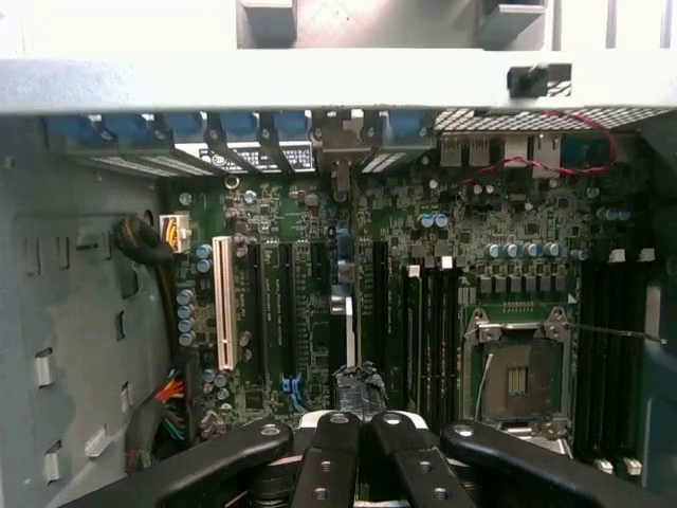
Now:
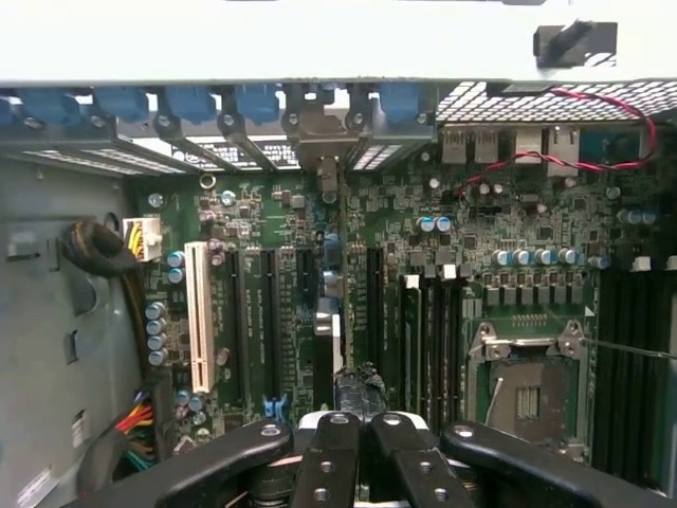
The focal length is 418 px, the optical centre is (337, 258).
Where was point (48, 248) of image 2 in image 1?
[103, 239]
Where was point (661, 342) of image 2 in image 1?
[636, 326]
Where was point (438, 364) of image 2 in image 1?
[437, 346]
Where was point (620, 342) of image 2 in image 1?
[600, 325]
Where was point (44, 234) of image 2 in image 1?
[101, 228]
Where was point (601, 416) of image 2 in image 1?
[583, 393]
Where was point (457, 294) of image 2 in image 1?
[453, 283]
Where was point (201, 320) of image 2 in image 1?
[226, 305]
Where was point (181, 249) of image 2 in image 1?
[208, 242]
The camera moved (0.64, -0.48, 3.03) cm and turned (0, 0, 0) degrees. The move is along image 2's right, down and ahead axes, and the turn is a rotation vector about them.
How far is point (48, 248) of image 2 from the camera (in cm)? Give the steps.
Same point in image 1: (103, 239)
Lens distortion: small
Without the rotation = (103, 239) rotated by (0, 0, 0) degrees = (103, 239)
Shift in x = 103 - 48 = 55 px
Pixels from centre = 103 - 337 = -234 px
Depth = (focal length * move right - pixels from centre * move ahead) / shift = (418 * 0.64 - (-234) * 3.03) / 55 = (267.52 - (-709.02)) / 55 = 976.54 / 55 = 17.8 cm
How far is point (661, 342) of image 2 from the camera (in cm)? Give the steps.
Same point in image 1: (636, 326)
Lens distortion: small
Without the rotation = (636, 326) rotated by (0, 0, 0) degrees = (636, 326)
Shift in x = 636 - 661 = -25 px
Pixels from centre = 636 - 337 = 299 px
Depth = (focal length * move right - pixels from centre * move ahead) / shift = (418 * 0.64 - 299 * 3.03) / (-25) = (267.52 - 905.97) / (-25) = -638.45 / (-25) = 25.5 cm
